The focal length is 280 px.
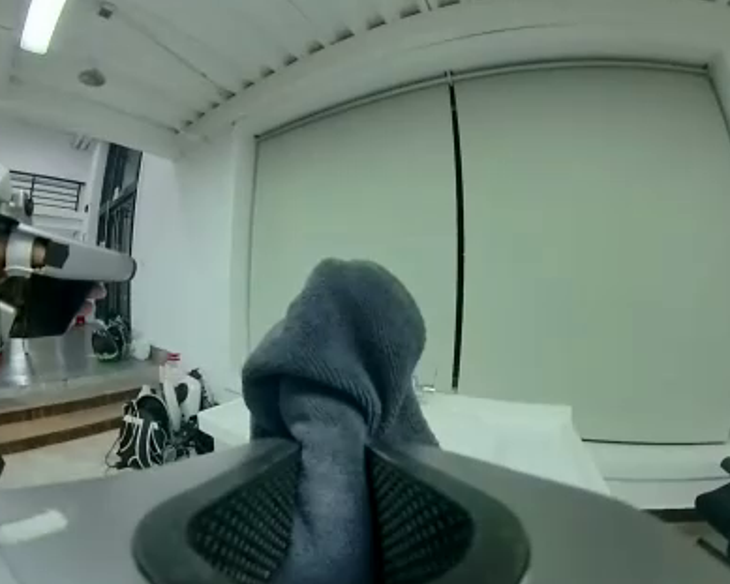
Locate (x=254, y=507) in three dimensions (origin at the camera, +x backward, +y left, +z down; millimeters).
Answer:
(-66, 31, 63)

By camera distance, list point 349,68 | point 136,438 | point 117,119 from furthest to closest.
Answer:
1. point 117,119
2. point 349,68
3. point 136,438

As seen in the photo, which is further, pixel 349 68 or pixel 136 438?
pixel 349 68

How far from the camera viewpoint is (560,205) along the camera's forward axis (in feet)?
4.352

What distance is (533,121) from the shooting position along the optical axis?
1369mm

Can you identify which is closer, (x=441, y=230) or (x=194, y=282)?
(x=441, y=230)

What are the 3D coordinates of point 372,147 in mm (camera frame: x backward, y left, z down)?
(-1813, -62, -983)

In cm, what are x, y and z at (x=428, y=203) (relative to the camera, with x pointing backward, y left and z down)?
(-164.7, -38.5, -52.7)

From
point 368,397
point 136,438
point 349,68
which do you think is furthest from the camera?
point 349,68

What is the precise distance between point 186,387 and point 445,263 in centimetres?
211.7

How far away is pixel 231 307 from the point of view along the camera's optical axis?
2179mm

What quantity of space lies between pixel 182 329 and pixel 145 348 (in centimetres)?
75.4

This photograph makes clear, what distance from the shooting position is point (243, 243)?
7.409ft

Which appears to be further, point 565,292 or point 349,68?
point 349,68

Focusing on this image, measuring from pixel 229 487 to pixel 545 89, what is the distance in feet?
6.865

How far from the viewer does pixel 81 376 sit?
1780mm

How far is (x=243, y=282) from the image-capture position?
2.271 metres

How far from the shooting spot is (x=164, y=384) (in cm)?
169.6

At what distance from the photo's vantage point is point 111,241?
3.885 m

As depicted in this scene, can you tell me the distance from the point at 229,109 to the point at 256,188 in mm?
761

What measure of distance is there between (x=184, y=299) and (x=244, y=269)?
0.810 metres

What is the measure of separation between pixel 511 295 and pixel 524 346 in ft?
0.911

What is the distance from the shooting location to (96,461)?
1.142 meters
